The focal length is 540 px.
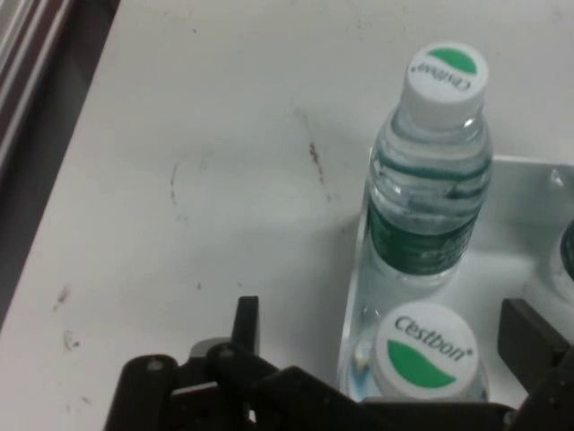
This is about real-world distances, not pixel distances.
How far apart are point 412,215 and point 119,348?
0.23 m

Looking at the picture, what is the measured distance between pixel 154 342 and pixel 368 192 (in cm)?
18.7

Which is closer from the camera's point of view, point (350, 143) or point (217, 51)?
point (350, 143)

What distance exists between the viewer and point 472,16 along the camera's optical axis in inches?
18.52

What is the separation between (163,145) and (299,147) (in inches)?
4.54

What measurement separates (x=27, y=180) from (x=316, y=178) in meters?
0.38

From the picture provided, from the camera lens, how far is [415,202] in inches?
10.50

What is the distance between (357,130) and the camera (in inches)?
17.15

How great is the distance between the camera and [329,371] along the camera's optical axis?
1.162 ft

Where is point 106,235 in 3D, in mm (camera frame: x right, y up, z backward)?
(-141, -16, -425)

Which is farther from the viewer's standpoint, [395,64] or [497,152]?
[395,64]

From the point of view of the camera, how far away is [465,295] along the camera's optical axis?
361mm

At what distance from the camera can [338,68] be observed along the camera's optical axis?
18.37 inches

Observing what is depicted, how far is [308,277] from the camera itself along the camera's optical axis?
385 mm

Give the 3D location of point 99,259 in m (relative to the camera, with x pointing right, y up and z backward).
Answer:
(-0.144, -0.034, -0.416)

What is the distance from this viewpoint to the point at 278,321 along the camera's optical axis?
374mm

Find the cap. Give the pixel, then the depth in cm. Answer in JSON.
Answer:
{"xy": [424, 353], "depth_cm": 16.6}

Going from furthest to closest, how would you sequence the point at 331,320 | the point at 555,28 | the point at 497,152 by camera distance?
the point at 555,28
the point at 497,152
the point at 331,320
